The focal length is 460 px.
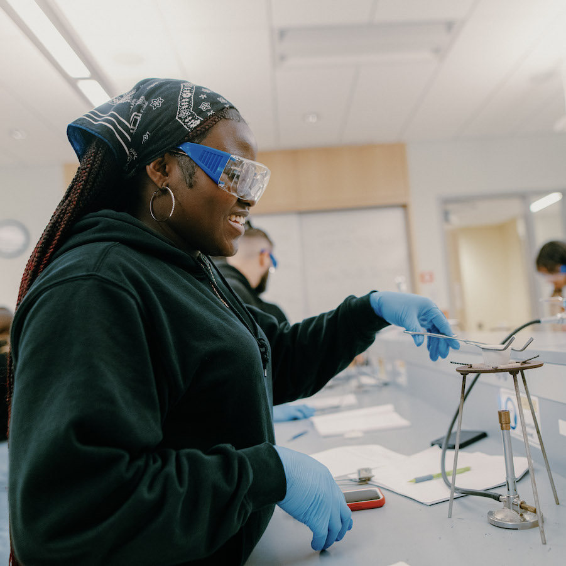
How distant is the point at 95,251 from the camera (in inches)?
24.4

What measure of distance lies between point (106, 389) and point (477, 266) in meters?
7.78

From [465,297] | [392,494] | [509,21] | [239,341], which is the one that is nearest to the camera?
[239,341]

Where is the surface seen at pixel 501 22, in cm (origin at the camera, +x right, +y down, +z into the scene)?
(139, -165, 291)

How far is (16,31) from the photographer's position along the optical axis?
103 inches

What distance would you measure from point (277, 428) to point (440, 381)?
25.5 inches

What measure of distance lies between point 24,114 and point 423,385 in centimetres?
357

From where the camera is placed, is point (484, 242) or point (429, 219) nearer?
point (429, 219)

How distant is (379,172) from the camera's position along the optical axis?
4773 millimetres

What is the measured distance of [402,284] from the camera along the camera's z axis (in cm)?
330

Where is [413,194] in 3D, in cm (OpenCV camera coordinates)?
(137, -93, 482)

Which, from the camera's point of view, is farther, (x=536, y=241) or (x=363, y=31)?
(x=536, y=241)

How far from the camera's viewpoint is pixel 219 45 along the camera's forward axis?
9.65ft

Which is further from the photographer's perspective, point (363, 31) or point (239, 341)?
point (363, 31)

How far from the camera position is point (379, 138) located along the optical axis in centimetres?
466

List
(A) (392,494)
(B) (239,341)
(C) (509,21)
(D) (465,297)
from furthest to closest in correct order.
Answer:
(D) (465,297) → (C) (509,21) → (A) (392,494) → (B) (239,341)

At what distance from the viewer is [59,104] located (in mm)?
3480

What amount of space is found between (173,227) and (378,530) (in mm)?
657

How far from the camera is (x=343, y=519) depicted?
2.46 feet

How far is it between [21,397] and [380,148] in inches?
187

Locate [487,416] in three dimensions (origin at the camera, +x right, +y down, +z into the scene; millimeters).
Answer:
(600, 391, 1346)

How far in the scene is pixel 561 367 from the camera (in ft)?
3.33

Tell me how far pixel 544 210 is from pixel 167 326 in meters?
5.37
